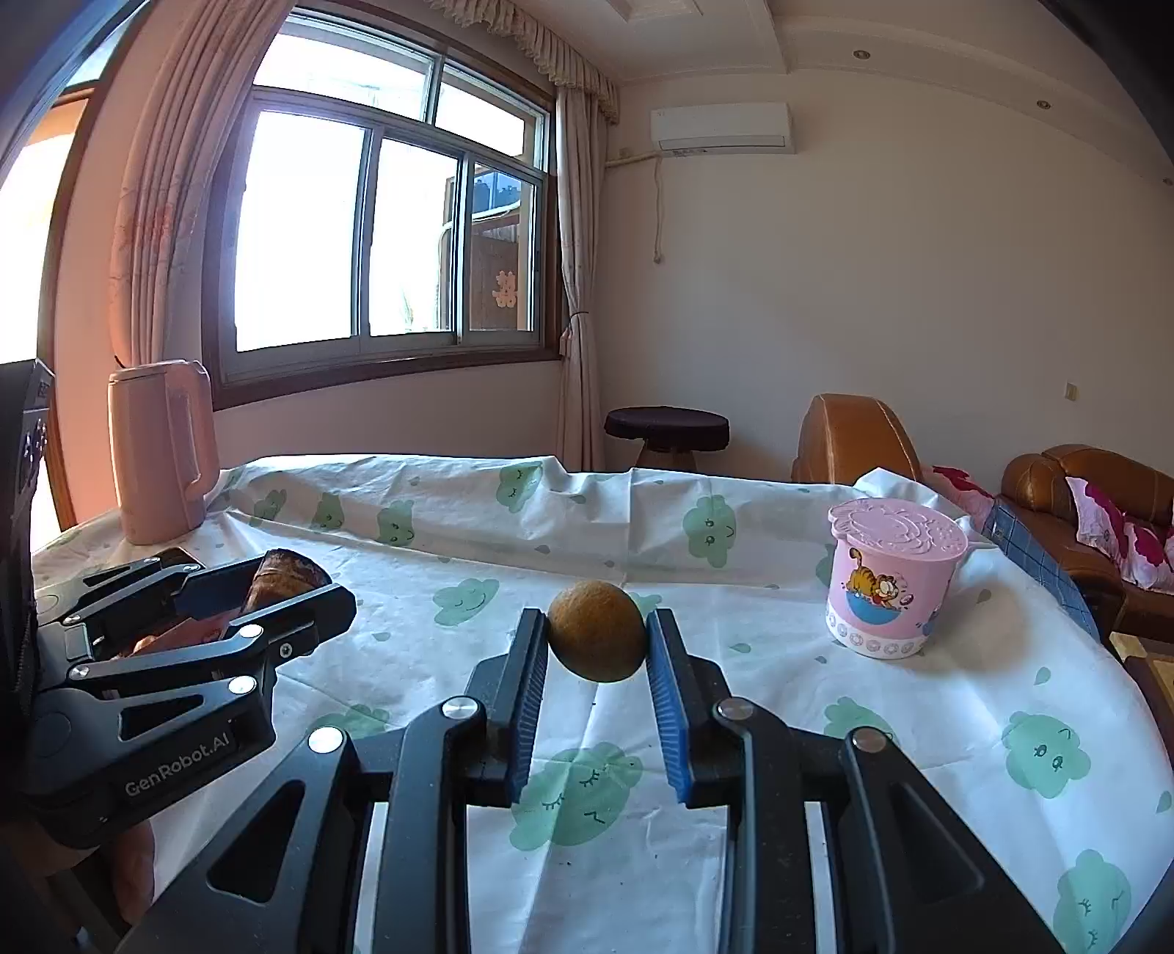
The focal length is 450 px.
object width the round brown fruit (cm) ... 2.5
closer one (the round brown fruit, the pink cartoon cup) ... round brown fruit
